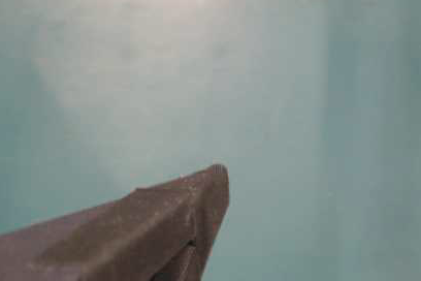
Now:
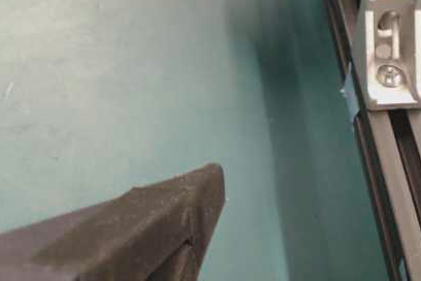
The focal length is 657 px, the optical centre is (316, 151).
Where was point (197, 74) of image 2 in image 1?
[415, 106]
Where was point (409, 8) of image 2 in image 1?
out of view
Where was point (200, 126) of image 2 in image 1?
[415, 145]
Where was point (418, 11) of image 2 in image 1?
out of view
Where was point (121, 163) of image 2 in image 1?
[360, 161]
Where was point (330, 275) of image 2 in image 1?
out of view
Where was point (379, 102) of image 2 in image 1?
out of view
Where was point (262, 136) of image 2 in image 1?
out of view
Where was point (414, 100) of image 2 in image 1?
out of view
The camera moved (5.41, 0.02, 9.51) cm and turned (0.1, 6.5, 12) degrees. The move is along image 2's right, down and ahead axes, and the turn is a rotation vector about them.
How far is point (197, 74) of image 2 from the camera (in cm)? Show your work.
Same point in image 1: (415, 106)
Lens distortion: small
With the camera's turn undone = (415, 106) rotated by (-0.1, -6.5, -12) degrees = (329, 96)
Disparity in x = 329 − 197 = 132 px
Pixels from centre = 329 − 316 = 13 px
Depth = (focal length × move right − pixels from centre × move ahead) / disparity = (657 × 5.41 − 13 × 9.51) / 132 = (3554.37 − 123.63) / 132 = 3430.74 / 132 = 26.0 cm
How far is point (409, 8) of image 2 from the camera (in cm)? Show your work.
Same point in image 1: out of view, so can't triangulate
Depth by eye ≈ 20.9 cm
